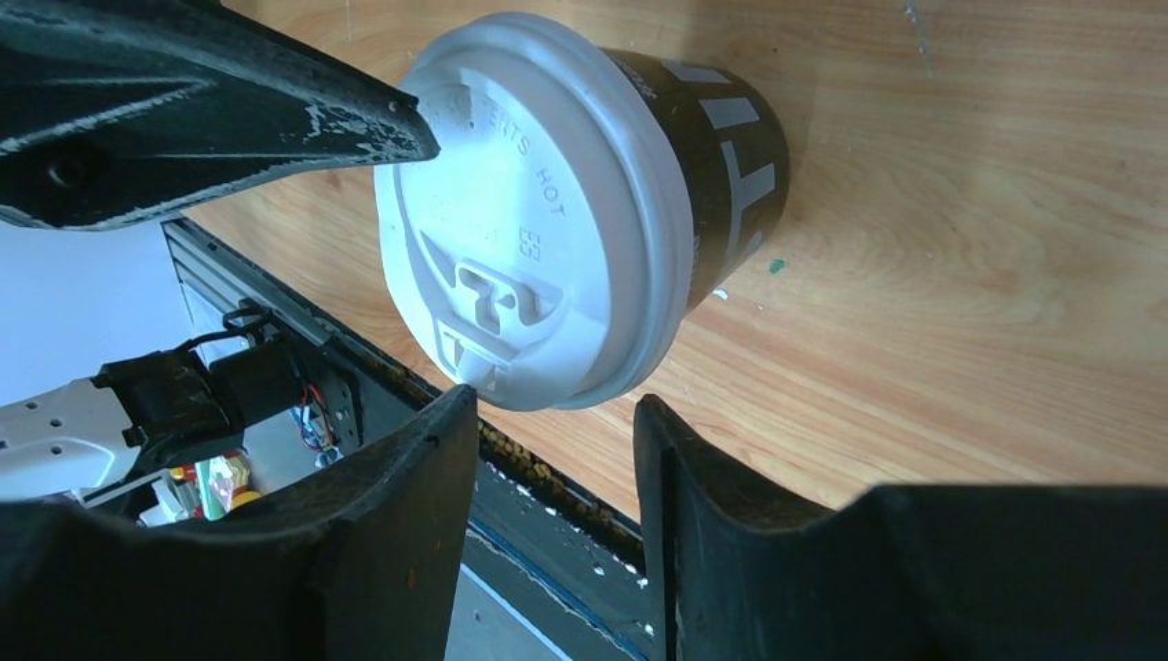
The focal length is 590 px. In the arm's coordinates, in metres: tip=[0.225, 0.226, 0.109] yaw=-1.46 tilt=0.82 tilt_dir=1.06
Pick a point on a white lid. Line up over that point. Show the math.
White lid: pixel (537, 223)
Going straight down, the gripper lands at: (734, 292)
Gap right in the image ≈ 0.010 m (measured parallel to the ground, though from here the point appears left of the landing spot)
Gap up in the image ≈ 0.049 m
Image right, in the arm's axes = (cos(yaw), sin(yaw)) = (cos(-1.46), sin(-1.46)) = (0.111, -0.994)
Image up, in the arm's axes = (-sin(yaw), cos(yaw)) = (0.994, 0.111)
Move = gap right · image right + gap up · image up = 0.010 · (0.111, -0.994) + 0.049 · (0.994, 0.111) = (0.050, -0.005) m
New position = tip + move = (0.225, 0.226) + (0.050, -0.005) = (0.275, 0.221) m
Distance to move = √(0.050² + (-0.005)²) = 0.050 m
Lined up already (within 0.02 m)? 0.050 ≥ 0.02, so no
